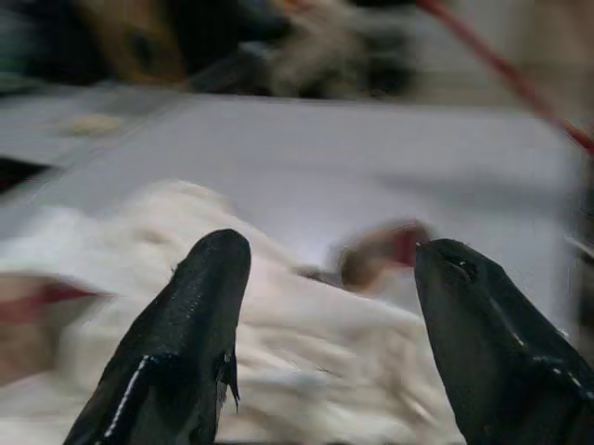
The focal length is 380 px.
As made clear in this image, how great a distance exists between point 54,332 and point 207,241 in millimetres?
199

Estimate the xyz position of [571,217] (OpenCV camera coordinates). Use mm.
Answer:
(251, -4, 345)

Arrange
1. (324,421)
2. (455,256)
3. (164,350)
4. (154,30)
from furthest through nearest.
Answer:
(154,30) > (324,421) > (455,256) > (164,350)

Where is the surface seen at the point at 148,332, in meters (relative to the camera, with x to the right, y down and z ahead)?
(-0.024, 0.018, 0.061)

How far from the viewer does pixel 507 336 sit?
0.062 m

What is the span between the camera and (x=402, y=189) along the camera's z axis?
41.9 centimetres

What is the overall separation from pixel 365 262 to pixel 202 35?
859mm

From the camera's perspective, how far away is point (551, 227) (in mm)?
339

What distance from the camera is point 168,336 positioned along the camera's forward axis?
0.060m

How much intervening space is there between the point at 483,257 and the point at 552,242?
0.303 meters

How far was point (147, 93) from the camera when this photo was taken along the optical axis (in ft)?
2.835

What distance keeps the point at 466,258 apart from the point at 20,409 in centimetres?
26.6

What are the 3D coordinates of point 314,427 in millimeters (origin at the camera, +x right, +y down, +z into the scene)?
(8, 108, 197)

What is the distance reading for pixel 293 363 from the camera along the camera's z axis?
0.219m

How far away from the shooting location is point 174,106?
2.594 feet

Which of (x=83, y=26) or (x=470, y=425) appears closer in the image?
(x=470, y=425)

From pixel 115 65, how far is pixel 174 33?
0.185m

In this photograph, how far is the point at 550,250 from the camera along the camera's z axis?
12.59 inches

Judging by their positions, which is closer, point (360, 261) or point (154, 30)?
point (360, 261)

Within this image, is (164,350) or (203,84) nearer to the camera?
(164,350)

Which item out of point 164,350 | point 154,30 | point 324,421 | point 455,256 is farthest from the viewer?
point 154,30

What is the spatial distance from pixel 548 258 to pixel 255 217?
0.282 meters

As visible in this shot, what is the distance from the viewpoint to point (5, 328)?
0.769 ft
